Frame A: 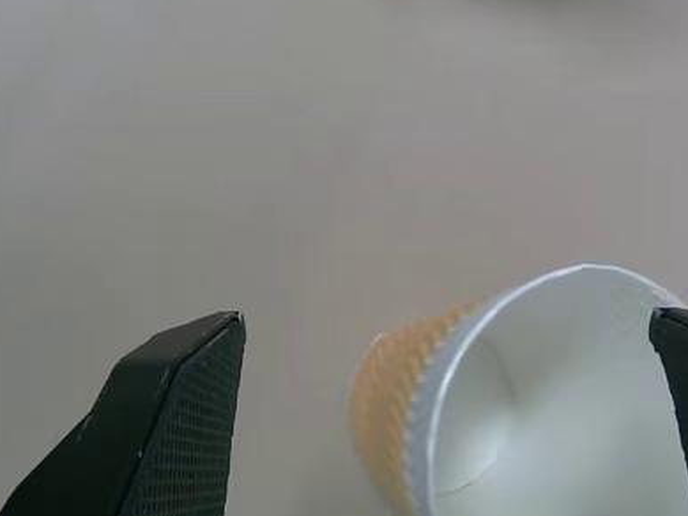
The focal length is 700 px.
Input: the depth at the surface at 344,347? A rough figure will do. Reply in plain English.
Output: Seen from the camera, the surface at 344,347 lies at a depth of 0.21 m.
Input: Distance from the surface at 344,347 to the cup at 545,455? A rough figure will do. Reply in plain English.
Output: A straight line from the cup at 545,455 to the surface at 344,347 would be 0.07 m long.
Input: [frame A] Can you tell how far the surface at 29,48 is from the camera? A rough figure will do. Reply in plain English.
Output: From where the picture was taken, the surface at 29,48 is about 0.20 m away.
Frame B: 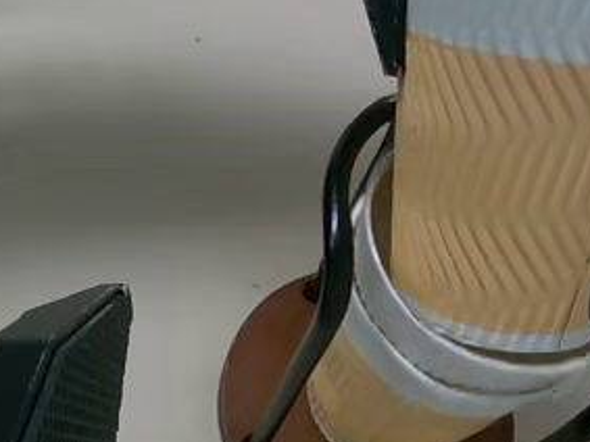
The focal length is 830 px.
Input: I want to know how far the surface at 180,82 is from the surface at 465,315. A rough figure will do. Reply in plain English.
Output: The real-world distance between the surface at 180,82 and the surface at 465,315 is approximately 0.21 m.
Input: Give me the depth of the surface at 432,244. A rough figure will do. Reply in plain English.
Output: Along the camera's viewing axis, the surface at 432,244 is 0.18 m out.
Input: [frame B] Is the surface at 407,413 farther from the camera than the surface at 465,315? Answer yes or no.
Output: Yes
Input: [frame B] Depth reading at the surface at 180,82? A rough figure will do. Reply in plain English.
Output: The depth of the surface at 180,82 is 0.35 m.
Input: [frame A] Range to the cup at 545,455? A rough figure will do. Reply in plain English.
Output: From the lens, the cup at 545,455 is about 0.20 m away.
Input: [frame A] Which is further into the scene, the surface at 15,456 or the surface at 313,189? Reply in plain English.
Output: Comparing how far the surface at 15,456 and the surface at 313,189 are from the camera, the farther is the surface at 313,189.
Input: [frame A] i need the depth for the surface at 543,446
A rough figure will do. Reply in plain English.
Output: The distance from the camera to the surface at 543,446 is 0.20 m.
